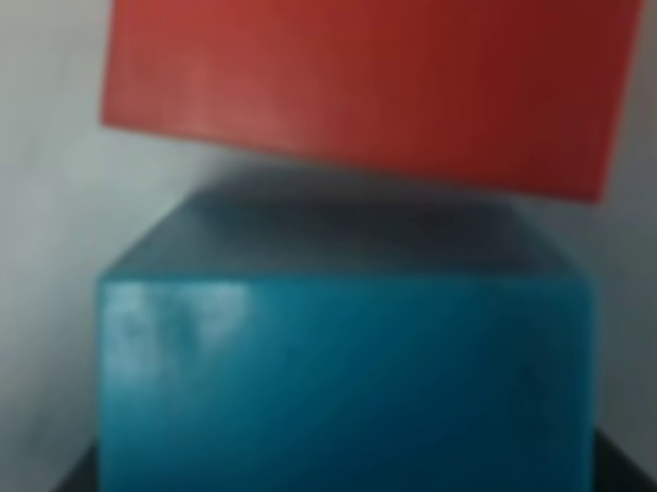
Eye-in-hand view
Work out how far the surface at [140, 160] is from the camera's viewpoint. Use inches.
5.0 in.
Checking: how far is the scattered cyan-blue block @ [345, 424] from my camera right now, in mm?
100 mm.
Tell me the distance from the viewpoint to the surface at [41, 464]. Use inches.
5.3 in.
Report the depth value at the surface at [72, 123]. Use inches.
5.0 in.
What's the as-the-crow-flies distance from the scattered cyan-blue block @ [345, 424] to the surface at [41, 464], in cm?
5.4 cm.
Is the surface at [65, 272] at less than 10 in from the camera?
Yep.
